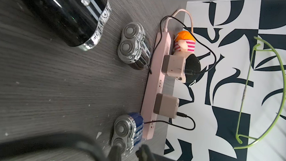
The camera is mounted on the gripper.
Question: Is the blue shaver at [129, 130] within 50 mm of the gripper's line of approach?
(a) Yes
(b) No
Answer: b

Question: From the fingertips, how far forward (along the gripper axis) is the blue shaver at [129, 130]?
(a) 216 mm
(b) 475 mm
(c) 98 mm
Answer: c

